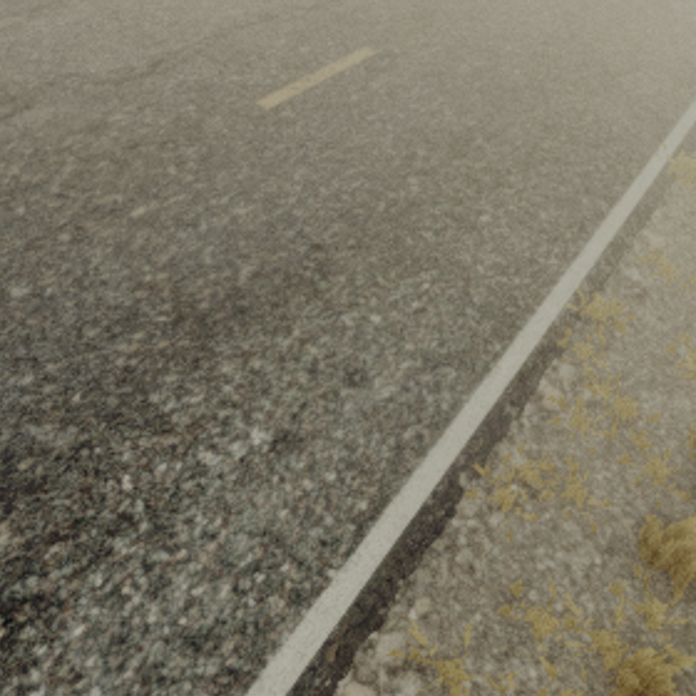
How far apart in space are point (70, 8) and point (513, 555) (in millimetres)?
7699

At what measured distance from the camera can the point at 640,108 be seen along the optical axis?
10.3m

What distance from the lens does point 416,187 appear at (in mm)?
7795

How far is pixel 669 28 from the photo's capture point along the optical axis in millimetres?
12535

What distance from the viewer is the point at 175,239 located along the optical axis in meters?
6.49

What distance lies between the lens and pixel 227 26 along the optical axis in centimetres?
931

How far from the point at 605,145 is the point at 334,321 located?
4.94 metres

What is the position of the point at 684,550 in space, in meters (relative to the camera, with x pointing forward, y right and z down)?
(5.51, 2.26, 1.32)

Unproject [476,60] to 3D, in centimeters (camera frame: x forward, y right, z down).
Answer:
(1005, 166, -378)

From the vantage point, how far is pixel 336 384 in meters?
5.89

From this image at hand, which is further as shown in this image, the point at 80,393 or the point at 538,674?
the point at 80,393

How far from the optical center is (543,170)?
28.2 ft

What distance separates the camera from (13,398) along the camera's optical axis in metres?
5.15

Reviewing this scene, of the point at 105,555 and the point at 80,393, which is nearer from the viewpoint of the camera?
the point at 105,555

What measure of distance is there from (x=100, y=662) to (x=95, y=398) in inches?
66.2

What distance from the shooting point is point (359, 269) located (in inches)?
267

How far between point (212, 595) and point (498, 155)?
5798 mm

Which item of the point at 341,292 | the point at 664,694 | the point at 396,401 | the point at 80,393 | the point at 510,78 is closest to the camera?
the point at 664,694

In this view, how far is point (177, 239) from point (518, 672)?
4020mm

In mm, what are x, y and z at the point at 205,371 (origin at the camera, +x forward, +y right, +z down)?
(5668, -1015, 137)

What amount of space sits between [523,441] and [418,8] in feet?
23.8

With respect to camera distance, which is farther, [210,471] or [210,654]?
[210,471]

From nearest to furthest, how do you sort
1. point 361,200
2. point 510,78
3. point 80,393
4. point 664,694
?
point 664,694, point 80,393, point 361,200, point 510,78
